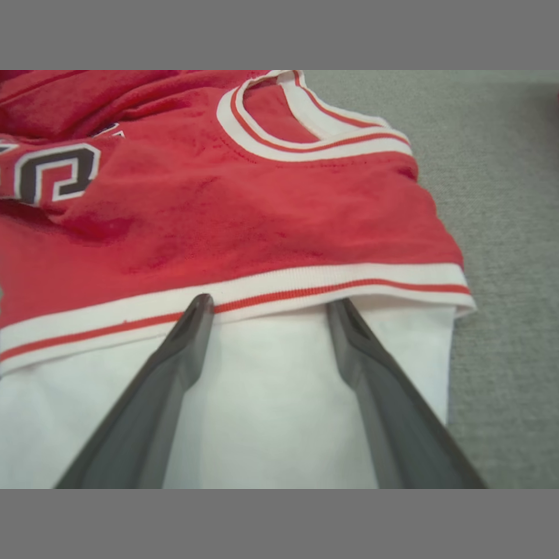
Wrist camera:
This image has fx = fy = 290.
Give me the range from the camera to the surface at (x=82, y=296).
109 millimeters.
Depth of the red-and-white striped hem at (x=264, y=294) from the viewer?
105 millimeters.
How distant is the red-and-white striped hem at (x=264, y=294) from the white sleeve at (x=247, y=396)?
35 millimeters.
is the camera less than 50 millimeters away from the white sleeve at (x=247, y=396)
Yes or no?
No.
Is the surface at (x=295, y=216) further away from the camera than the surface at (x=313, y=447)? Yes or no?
Yes.
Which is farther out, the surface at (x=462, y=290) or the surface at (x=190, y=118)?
The surface at (x=190, y=118).
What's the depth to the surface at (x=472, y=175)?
141 millimeters.
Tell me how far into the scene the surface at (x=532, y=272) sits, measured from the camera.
109 millimeters.
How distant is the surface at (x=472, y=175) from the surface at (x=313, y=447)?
140 millimeters.
